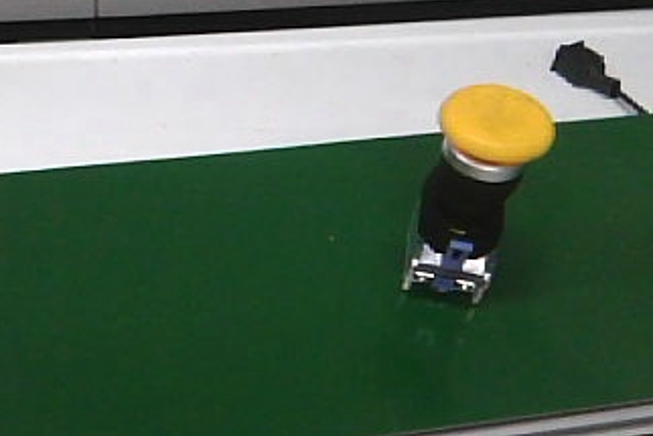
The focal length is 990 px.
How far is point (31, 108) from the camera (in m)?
0.54
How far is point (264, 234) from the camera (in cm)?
39.5
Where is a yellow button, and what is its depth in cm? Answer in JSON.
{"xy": [499, 126], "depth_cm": 32.3}
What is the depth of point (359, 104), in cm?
56.3
